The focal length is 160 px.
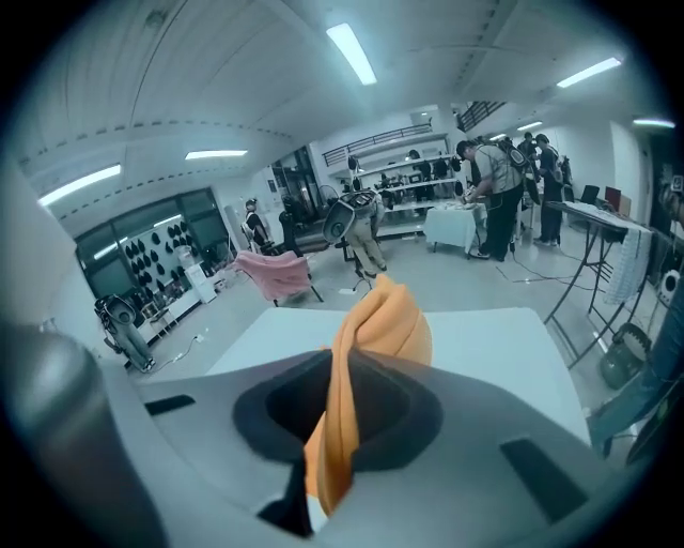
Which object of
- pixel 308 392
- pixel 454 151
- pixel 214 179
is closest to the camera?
pixel 308 392

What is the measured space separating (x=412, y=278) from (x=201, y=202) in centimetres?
494.7

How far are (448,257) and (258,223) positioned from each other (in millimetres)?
3441

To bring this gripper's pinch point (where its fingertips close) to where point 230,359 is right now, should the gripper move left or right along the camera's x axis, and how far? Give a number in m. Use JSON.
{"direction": "left", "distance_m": 0.307}

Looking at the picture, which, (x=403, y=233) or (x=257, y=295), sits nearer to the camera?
(x=257, y=295)

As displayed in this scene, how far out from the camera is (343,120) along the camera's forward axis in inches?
108.08

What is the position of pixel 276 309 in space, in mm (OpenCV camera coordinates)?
(-234, 143, 553)

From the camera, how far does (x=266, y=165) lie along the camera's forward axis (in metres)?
3.83

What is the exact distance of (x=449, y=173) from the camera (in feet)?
7.54

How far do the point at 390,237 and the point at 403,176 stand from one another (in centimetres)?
126.8

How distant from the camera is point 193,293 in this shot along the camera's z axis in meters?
2.80

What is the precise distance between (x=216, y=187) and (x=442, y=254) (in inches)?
206.29

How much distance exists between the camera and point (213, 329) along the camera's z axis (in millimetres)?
1960

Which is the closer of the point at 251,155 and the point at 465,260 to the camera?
the point at 465,260

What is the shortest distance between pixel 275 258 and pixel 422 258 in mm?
2006

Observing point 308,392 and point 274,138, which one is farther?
point 274,138

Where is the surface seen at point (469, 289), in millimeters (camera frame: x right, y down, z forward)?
(1310, 193, 1376)

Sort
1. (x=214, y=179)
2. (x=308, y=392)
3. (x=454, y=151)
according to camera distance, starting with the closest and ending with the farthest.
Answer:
(x=308, y=392) → (x=454, y=151) → (x=214, y=179)

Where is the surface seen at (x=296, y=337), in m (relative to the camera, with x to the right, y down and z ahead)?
(-0.118, 0.180, 0.405)

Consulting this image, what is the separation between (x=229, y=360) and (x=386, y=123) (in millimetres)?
9772

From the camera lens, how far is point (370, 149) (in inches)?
98.45

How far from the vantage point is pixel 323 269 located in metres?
2.80

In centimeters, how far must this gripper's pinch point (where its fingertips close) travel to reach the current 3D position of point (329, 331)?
30.8

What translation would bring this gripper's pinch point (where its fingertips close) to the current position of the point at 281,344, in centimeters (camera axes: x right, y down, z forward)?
(-15.1, 14.4, 28.8)

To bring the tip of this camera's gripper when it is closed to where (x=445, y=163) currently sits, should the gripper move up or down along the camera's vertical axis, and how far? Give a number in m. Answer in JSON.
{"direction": "up", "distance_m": 1.881}

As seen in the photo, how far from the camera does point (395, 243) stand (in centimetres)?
292.3

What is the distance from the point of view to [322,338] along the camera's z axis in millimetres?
380
